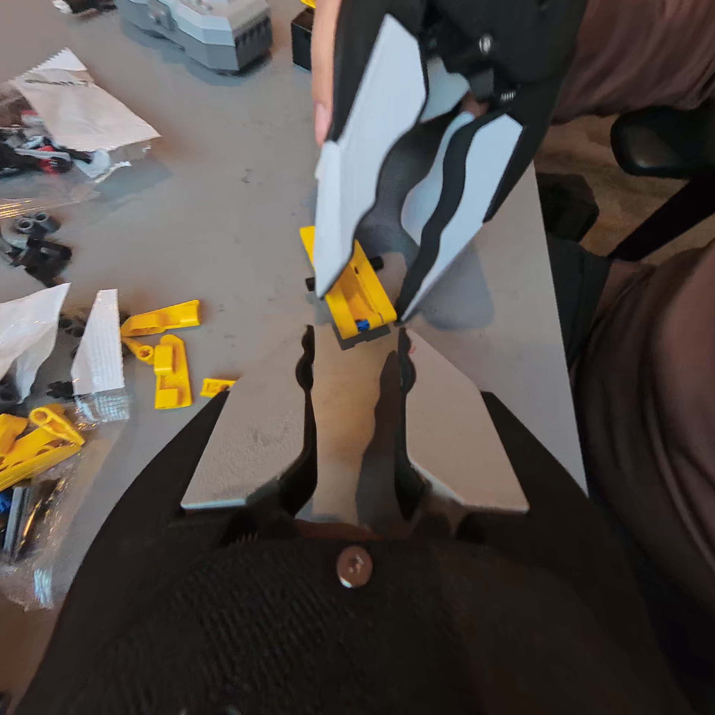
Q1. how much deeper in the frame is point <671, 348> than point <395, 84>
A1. 0.100 m

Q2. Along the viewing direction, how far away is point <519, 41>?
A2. 0.113 m

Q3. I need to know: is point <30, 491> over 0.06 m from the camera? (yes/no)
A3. yes

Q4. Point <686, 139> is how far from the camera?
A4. 0.278 m

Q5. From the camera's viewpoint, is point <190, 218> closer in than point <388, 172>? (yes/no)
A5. yes

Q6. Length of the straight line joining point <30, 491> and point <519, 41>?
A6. 0.258 m

